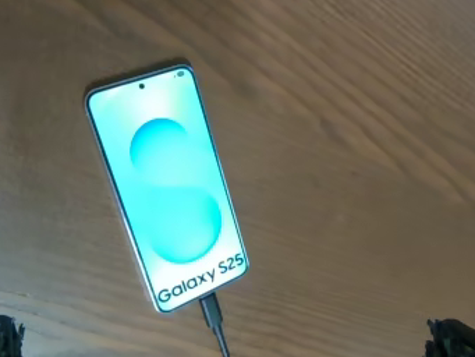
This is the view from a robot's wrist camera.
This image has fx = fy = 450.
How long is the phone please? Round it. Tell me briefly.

About 14 cm, I think.

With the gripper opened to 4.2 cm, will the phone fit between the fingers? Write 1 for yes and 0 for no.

0

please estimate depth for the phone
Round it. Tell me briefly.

Estimated at 27 cm.

